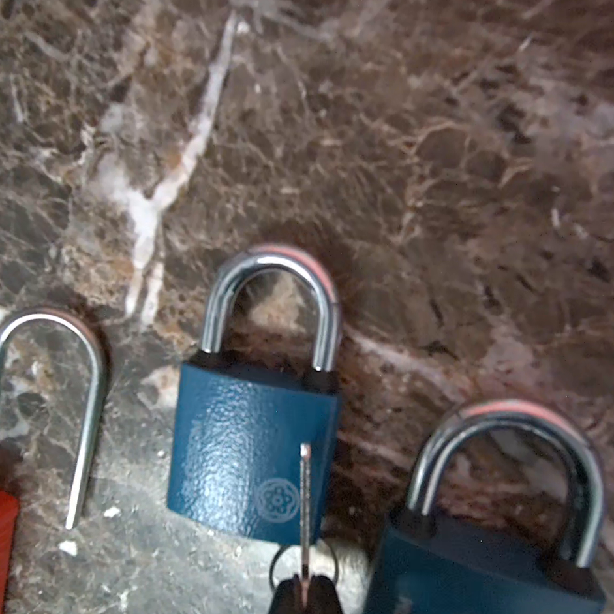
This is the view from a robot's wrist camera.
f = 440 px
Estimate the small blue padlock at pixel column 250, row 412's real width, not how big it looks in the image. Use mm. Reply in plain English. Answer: Side to side, the width of the small blue padlock at pixel column 250, row 412 is about 36mm.
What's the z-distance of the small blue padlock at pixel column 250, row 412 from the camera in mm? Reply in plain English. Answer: The small blue padlock at pixel column 250, row 412 sits 96mm from the camera.
